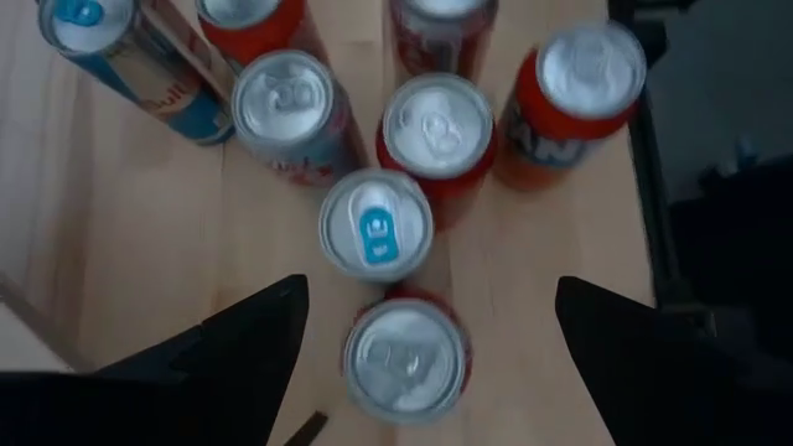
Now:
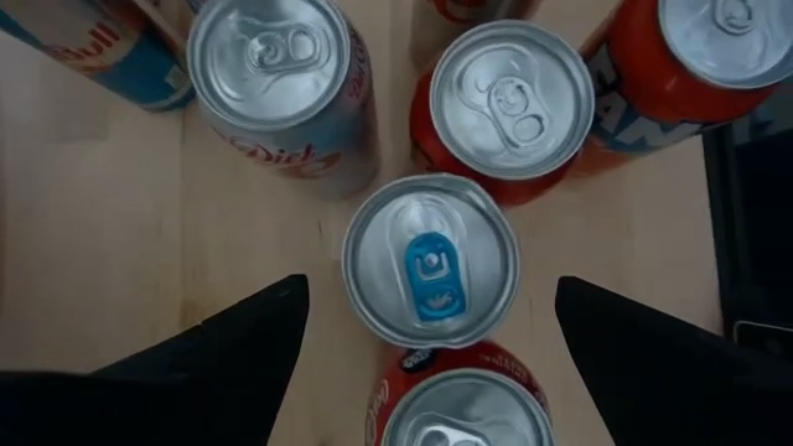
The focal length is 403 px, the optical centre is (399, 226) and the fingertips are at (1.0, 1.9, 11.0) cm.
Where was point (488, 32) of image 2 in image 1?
[420, 82]
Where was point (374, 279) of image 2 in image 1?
[341, 237]
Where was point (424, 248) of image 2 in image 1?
[372, 216]
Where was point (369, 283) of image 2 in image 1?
[337, 238]
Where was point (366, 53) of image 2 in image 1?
[346, 99]
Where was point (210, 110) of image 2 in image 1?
[243, 137]
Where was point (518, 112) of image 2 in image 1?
[440, 132]
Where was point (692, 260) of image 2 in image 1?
[628, 256]
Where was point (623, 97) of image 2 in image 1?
[529, 124]
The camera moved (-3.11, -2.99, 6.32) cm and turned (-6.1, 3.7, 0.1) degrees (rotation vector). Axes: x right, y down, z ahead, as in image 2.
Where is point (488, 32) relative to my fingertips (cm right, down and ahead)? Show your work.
In image 1: (420, 82)
Lens distortion: small
Without the rotation = (420, 82) rotated by (6.1, -3.7, -0.1) degrees = (394, 32)
Shift in x = 394 - 488 = -94 px
Pixels from centre = 394 - 399 = -5 px
Depth = (focal length · move right - pixels from centre · move ahead) / shift = (403 · (-3.11) - (-5) · 6.32) / (-94) = (-1253.33 - (-31.6)) / (-94) = -1221.73 / (-94) = 13.0 cm
Right of the camera = (x - centre x) · depth / focal length = (488 - 399) · 13.0 / 403 = 2.9 cm
Down from the camera = (y - centre y) · depth / focal length = (32 - 226) · 13.0 / 403 = -6.3 cm
From the fingertips = (right, down, depth) - fingertips = (2.9, -6.3, 13.0) - (1.0, 1.9, 11.0) = (1.9, -8.2, 2.0) cm
Would closing now pinch that exact spot? no
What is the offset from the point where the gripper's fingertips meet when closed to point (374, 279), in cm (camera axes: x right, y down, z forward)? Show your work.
In image 1: (341, 237)
Lens distortion: small
Without the rotation = (341, 237) rotated by (6.1, -3.7, -0.1) degrees = (314, 194)
Shift in y = 194 - 279 = -85 px
Pixels from centre = 194 - 226 = -32 px
Depth = (focal length · move down - pixels from centre · move ahead) / shift = (403 · (-2.99) - (-32) · 6.32) / (-85) = (-1204.97 - (-202.24)) / (-85) = -1002.73 / (-85) = 11.8 cm
Right of the camera = (x - centre x) · depth / focal length = (374 - 399) · 11.8 / 403 = -0.7 cm
Down from the camera = (y - centre y) · depth / focal length = (279 - 226) · 11.8 / 403 = 1.6 cm
From the fingertips = (right, down, depth) - fingertips = (-0.7, 1.6, 11.8) - (1.0, 1.9, 11.0) = (-1.7, -0.3, 0.8) cm
Would closing now pinch that exact spot? maybe
